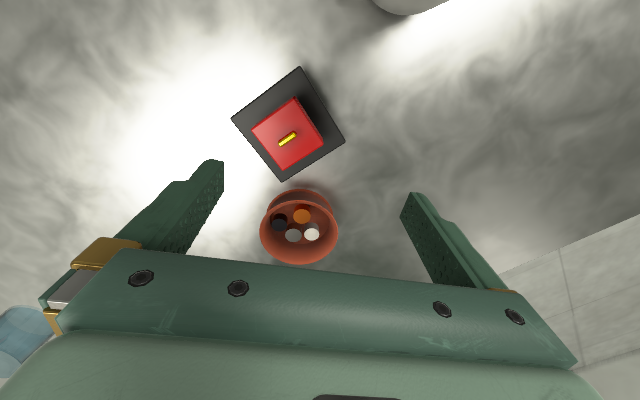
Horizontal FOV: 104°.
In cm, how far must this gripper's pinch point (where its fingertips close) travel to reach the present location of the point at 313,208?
18.0

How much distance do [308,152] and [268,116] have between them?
0.166ft

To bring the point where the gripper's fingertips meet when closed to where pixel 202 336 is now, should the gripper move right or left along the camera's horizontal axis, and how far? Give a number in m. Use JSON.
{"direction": "left", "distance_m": 0.022}

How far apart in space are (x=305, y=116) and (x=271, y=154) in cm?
5.0

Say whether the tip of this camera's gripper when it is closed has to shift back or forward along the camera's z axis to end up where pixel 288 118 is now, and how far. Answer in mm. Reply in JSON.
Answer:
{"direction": "forward", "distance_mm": 82}

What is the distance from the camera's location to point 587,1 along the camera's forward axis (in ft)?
0.787

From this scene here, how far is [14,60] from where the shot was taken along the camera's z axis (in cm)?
24.3

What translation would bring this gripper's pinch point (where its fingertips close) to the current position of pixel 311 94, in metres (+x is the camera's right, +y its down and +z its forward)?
(-0.008, -0.101, 0.099)

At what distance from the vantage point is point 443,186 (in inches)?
12.91

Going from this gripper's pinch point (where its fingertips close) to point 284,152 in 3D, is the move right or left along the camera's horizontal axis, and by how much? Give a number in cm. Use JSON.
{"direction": "left", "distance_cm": 3.5}

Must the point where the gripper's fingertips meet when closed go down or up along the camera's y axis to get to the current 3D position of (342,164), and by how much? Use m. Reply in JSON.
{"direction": "up", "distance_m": 0.038}

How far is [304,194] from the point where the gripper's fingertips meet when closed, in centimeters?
16.1

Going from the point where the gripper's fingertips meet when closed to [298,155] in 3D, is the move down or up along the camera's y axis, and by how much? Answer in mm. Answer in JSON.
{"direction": "up", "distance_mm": 39}

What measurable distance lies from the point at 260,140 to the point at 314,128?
0.054 meters

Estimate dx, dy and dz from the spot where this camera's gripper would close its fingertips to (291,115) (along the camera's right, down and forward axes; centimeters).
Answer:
(-2.6, -7.4, 8.1)

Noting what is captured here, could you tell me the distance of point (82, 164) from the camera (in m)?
0.294

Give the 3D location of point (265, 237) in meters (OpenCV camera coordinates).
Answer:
(-0.069, 0.047, 0.316)

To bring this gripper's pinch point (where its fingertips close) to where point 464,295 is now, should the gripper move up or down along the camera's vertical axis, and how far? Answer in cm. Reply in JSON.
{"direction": "down", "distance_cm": 3.2}

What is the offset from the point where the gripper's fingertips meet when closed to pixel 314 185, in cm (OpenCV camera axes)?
(-0.6, -1.3, 16.7)

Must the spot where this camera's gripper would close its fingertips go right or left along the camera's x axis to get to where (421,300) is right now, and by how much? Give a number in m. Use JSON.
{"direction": "right", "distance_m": 0.027}
